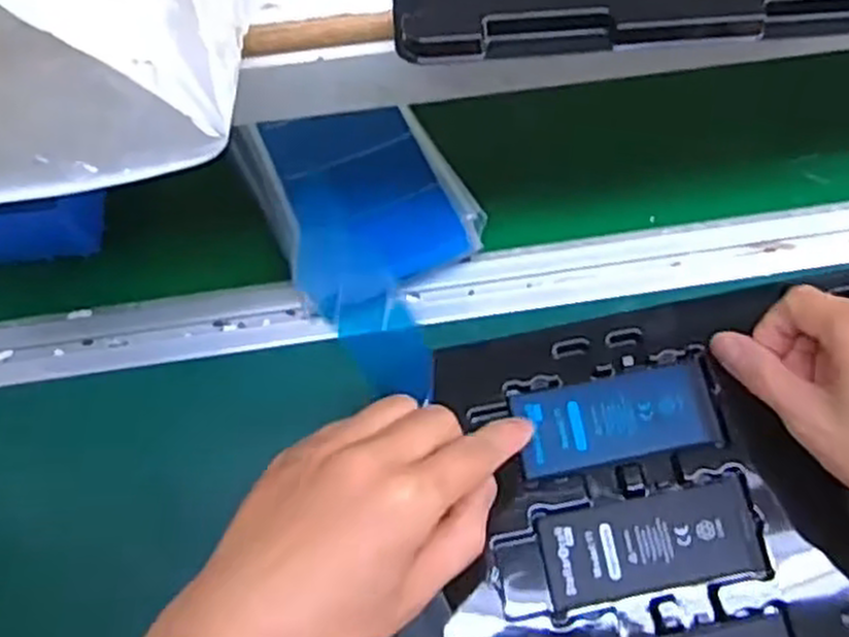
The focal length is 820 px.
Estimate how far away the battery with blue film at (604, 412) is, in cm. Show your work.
Edges: (522, 454), (717, 413)
Real span ≈ 10.0 cm
Span in pixels = sqrt((717 - 522)^2 + (454 - 413)^2) = 199 px
Distance from the camera = focal length * real span / span in pixels = 820 * 10.0 / 199 = 41.2 cm
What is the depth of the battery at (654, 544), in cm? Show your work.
Edges: (545, 570), (757, 524)
Real span ≈ 10.4 cm
Span in pixels = sqrt((757 - 545)^2 + (570 - 524)^2) = 217 px
Distance from the camera = focal length * real span / span in pixels = 820 * 10.4 / 217 = 39.3 cm
